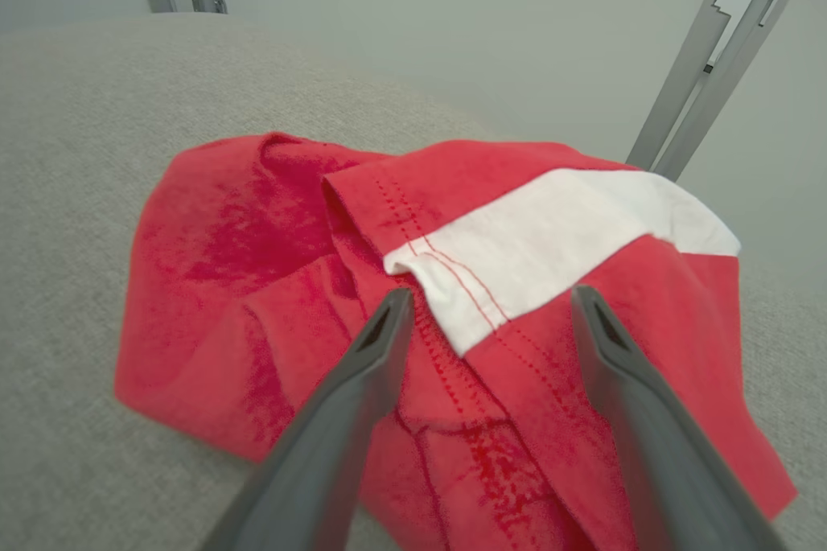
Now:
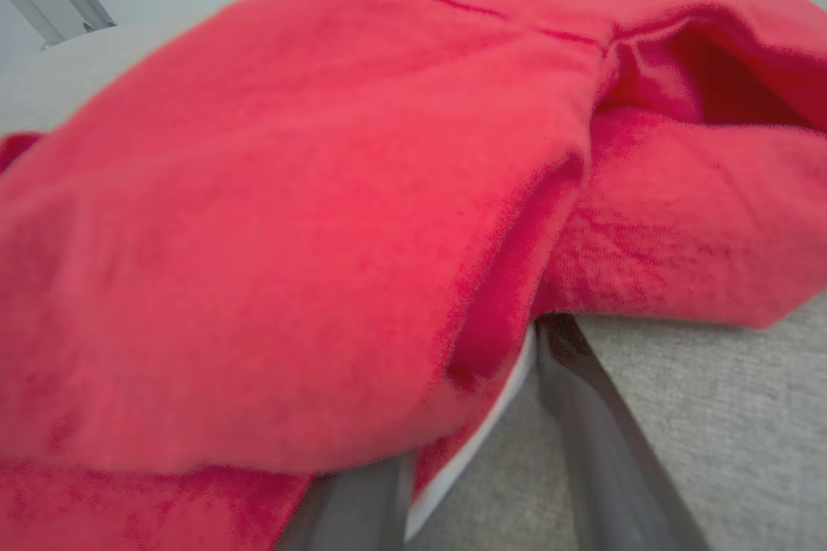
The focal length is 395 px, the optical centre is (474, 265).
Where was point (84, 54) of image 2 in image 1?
[235, 40]
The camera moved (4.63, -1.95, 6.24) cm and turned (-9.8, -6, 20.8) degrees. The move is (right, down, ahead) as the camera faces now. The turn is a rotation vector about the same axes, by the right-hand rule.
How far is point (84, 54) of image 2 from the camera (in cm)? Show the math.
In image 1: (235, 40)
Lens distortion: too large to triangulate
Depth ≈ 29.5 cm
